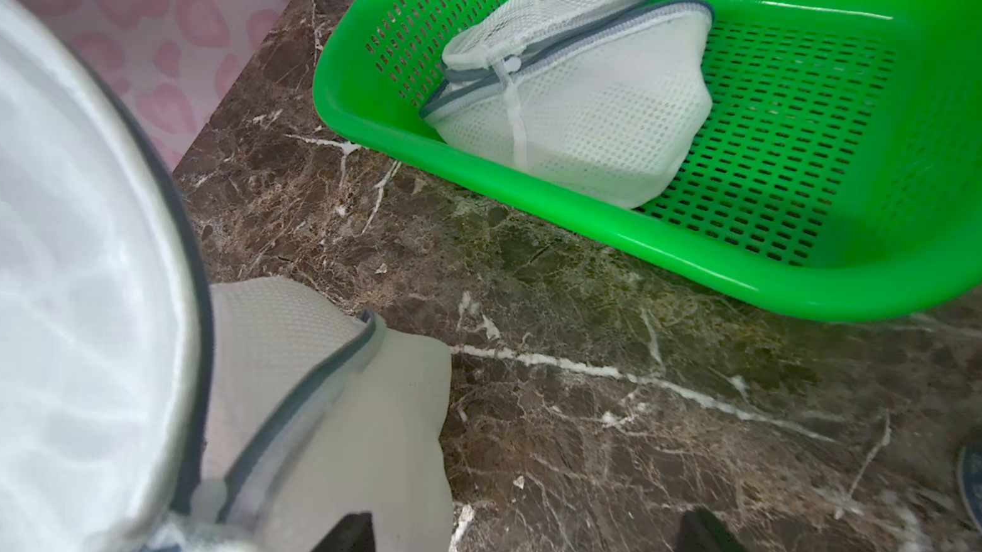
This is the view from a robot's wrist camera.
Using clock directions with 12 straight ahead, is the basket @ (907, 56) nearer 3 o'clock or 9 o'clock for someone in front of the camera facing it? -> 9 o'clock.
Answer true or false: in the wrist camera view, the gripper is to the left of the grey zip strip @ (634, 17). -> True.
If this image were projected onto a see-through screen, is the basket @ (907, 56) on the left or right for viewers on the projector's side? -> Right.
